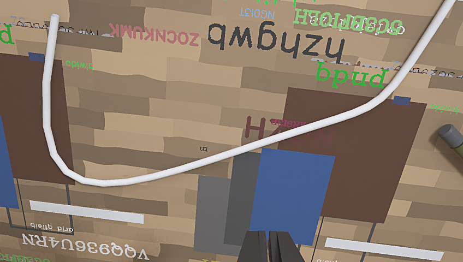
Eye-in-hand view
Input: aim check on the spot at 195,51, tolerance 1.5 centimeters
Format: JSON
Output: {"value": false}
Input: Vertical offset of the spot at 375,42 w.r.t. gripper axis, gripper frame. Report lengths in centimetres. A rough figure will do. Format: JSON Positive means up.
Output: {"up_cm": 2}
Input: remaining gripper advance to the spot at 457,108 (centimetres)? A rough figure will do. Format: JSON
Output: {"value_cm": 11}
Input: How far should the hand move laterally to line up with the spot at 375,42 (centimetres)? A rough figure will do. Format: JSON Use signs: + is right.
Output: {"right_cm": 6}
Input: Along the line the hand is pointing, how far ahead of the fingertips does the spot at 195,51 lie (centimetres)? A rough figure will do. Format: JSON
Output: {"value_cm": 12}
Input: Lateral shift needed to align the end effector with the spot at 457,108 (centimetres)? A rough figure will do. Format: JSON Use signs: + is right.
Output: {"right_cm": 11}
